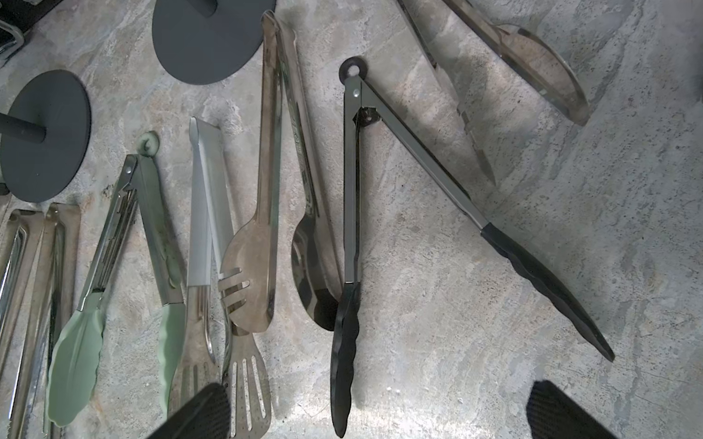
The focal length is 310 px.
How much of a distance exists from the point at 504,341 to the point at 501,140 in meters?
0.13

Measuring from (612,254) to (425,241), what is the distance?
11.5 centimetres

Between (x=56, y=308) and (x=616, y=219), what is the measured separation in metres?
0.49

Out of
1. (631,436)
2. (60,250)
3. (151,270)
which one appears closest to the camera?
(631,436)

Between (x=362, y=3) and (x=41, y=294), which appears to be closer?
(x=362, y=3)

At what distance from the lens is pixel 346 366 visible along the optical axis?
21.9 cm

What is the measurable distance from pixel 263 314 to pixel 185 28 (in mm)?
271

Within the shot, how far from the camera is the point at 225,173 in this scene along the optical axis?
28.7 centimetres

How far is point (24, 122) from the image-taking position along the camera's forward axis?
358 millimetres

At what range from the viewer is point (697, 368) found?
0.17 m

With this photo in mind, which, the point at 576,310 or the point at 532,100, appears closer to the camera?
the point at 576,310

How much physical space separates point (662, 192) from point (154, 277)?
0.40 metres

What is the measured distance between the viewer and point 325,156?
0.26 meters

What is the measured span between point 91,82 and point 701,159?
53.4 centimetres

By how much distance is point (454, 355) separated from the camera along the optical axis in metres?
0.21

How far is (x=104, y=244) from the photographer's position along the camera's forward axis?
31.1 cm

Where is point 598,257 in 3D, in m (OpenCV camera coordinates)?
(0.156, 0.022, 0.188)

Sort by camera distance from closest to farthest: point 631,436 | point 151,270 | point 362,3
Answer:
point 631,436, point 362,3, point 151,270

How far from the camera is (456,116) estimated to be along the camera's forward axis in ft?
0.75

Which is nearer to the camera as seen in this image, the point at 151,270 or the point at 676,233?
the point at 676,233

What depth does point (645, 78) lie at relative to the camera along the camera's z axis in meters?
0.19

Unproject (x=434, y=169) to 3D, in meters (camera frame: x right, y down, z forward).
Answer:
(0.058, -0.032, 0.212)

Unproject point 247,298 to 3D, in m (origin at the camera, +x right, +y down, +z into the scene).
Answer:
(-0.077, 0.055, 0.242)
